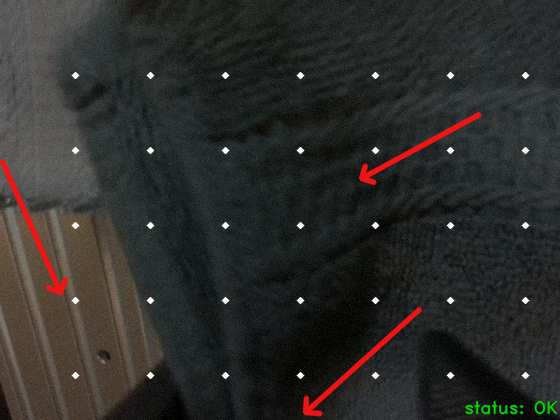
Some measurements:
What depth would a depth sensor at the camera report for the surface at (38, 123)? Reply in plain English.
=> It's about 0.187 m away.
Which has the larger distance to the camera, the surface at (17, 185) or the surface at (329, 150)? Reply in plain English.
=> The surface at (17, 185) sits farther back.
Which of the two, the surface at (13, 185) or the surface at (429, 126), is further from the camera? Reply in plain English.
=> Probably the surface at (13, 185).
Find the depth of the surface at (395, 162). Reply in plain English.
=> Estimated at 0.105 m.
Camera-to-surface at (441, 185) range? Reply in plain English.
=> I'd estimate 0.105 m.
